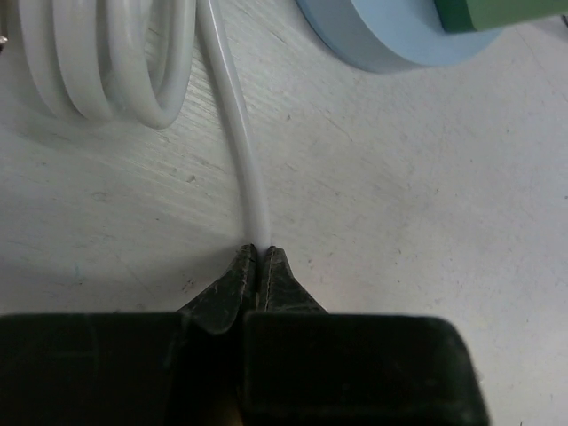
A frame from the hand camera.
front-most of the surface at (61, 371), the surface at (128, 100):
surface at (61, 371)
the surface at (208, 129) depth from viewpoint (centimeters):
12.9
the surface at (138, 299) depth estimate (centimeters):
13.8
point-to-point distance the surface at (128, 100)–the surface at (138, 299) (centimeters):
7.9
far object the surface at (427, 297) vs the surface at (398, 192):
surface at (427, 297)
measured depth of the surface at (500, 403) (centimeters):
30.3
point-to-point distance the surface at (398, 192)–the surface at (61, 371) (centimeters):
17.1
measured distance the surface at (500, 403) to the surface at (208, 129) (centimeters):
34.4
